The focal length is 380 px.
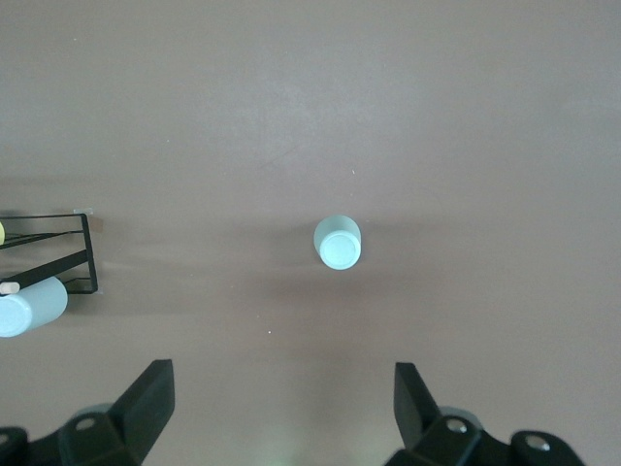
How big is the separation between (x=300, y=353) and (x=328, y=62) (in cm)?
46.5

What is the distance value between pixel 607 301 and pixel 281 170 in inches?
22.66

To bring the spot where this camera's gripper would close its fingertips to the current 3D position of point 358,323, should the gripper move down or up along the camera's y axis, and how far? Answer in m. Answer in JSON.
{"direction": "down", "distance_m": 0.089}

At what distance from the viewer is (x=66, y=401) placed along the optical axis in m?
0.66

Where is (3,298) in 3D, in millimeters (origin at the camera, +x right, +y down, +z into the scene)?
(-382, 79, 459)

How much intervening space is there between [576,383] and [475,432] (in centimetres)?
71.2

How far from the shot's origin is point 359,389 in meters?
0.65

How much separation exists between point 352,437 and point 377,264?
0.33 meters

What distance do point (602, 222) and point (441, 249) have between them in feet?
0.84

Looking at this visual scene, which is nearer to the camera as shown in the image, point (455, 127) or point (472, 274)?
point (455, 127)

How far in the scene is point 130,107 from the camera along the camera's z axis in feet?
1.84

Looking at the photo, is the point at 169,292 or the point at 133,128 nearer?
the point at 133,128

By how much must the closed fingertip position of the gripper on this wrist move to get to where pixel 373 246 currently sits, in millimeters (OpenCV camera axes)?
(107, -41, 437)

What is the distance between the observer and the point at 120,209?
1.942 ft

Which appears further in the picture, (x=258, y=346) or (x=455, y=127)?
(x=258, y=346)

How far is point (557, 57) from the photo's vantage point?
21.25 inches

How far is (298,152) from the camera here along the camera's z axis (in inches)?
22.51

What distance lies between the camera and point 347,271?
60.9 cm

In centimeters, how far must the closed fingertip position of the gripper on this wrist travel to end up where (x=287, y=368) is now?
51.2

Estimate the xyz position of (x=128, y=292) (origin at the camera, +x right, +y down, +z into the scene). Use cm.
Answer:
(-30.6, 9.7, 62.0)

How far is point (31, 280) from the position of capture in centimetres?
47.9

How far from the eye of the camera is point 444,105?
0.56m

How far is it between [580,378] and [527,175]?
37.1 centimetres

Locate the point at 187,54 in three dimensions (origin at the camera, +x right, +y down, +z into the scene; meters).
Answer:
(-0.183, -0.262, 0.544)

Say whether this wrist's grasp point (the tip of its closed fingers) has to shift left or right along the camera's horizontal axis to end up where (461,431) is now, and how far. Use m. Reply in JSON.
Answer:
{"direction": "right", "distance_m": 0.051}
